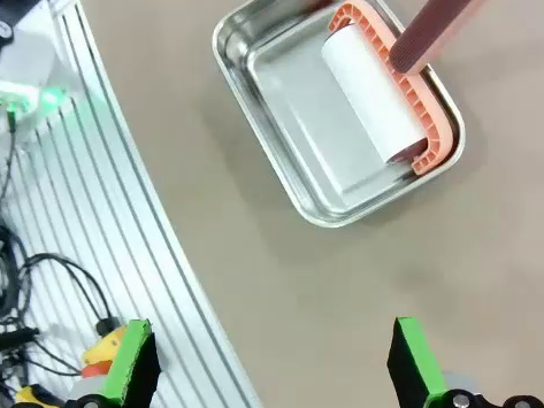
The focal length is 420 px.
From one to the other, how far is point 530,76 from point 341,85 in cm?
16.1

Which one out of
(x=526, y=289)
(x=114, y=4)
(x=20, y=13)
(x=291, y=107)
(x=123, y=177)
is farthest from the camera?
(x=20, y=13)

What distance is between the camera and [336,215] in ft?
1.00

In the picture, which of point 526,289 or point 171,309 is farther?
point 171,309

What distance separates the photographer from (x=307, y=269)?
1.077ft

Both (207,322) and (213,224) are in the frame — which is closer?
(213,224)

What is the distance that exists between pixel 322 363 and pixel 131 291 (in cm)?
32.0

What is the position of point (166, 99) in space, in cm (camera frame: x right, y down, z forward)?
(-9.8, -9.8, 37.4)

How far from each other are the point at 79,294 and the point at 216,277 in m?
0.33

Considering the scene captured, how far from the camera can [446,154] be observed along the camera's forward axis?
10.23 inches

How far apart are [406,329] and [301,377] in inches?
8.92

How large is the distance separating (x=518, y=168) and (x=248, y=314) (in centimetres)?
24.9

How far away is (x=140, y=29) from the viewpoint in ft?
1.28

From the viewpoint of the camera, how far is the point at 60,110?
0.59 metres

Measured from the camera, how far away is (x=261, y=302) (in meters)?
0.34

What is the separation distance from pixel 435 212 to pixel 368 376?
0.14 metres

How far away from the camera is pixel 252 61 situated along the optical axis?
345mm

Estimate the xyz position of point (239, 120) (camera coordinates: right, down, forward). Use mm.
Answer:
(-28, -72, 353)

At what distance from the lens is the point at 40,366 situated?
583 millimetres

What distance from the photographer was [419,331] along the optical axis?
4.80 inches

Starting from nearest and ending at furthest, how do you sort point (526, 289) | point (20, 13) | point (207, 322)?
point (526, 289)
point (207, 322)
point (20, 13)

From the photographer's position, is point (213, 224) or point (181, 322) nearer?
point (213, 224)

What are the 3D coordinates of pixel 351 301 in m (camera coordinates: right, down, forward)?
(0.062, 0.076, 0.317)
